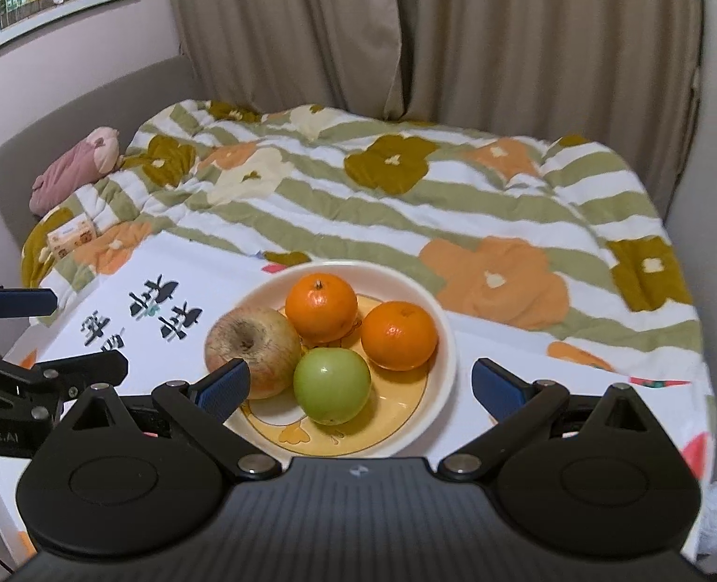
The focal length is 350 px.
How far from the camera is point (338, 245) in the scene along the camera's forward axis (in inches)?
27.70

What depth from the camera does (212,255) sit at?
0.419 metres

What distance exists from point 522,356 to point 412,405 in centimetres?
11.2

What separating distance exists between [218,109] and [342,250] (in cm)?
108.2

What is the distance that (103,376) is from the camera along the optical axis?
127 mm

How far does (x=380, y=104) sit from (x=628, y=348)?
1.036 meters

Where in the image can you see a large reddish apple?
[252, 350]

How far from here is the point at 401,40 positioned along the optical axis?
845mm

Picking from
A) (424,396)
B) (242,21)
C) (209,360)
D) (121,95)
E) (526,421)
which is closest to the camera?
(526,421)

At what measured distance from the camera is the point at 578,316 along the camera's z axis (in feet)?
1.643

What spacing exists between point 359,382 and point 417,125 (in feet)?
3.530

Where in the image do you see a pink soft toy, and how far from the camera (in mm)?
(78, 171), 819 mm

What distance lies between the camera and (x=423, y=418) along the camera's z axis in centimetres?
21.6

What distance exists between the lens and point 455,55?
94.6 cm

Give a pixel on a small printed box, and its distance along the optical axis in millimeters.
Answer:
[71, 235], 726 millimeters

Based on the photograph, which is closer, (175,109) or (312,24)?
(312,24)

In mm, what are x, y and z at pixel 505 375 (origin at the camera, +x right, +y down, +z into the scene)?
(49, 29, 109)

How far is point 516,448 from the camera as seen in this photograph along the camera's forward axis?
63mm

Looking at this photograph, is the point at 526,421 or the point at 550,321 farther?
the point at 550,321

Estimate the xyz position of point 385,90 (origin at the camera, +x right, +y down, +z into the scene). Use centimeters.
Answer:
(9.1, -66.0, 101.5)

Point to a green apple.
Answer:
(332, 385)
